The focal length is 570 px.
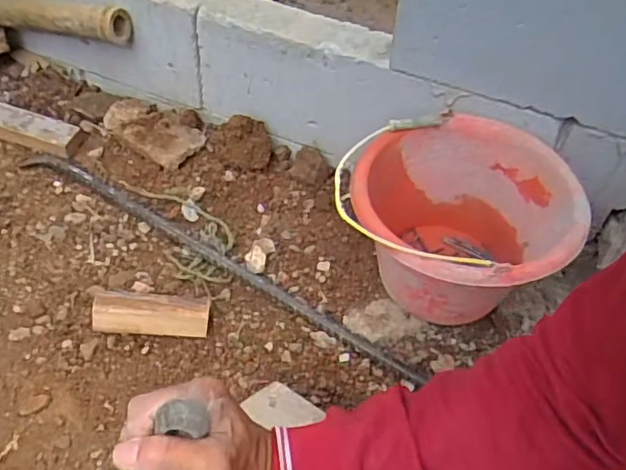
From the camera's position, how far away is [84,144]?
107.7 centimetres

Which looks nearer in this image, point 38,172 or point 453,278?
point 453,278

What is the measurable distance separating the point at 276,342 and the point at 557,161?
45.8 centimetres

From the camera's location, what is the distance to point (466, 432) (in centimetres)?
38.6

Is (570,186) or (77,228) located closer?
(570,186)

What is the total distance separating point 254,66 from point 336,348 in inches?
19.55

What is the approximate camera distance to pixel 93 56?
1142 millimetres

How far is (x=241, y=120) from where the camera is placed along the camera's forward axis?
0.994 metres

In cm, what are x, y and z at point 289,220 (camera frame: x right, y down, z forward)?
(-4.1, -2.4, 98.0)

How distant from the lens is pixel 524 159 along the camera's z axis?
820mm

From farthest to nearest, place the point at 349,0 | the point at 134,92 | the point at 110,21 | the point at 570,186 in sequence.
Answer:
the point at 349,0
the point at 134,92
the point at 110,21
the point at 570,186

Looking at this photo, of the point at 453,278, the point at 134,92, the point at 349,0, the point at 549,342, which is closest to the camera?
the point at 549,342

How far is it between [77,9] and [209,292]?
553 mm

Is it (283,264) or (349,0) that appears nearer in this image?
(283,264)

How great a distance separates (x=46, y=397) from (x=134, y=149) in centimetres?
51.5

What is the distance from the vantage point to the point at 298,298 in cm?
85.9

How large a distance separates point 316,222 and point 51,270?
41.5 cm

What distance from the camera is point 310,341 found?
0.815 metres

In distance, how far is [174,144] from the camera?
1.054 metres

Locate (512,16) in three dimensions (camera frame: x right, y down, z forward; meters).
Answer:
(0.257, -0.280, 0.738)

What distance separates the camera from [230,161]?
40.20 inches

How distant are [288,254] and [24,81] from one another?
691 millimetres

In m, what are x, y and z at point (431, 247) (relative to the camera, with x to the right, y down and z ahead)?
(0.194, 0.021, 0.944)
